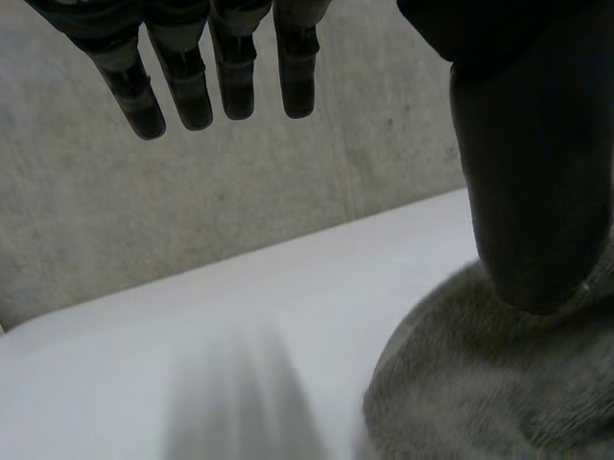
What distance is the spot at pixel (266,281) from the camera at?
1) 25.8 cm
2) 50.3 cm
2)
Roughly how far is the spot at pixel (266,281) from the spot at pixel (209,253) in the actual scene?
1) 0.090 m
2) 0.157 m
2)
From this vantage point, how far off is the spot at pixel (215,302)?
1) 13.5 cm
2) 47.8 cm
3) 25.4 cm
2)
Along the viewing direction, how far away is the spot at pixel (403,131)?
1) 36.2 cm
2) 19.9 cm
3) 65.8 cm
3)
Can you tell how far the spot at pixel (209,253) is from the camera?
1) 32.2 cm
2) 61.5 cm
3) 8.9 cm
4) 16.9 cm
2)
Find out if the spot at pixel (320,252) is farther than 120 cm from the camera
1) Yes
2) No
2)
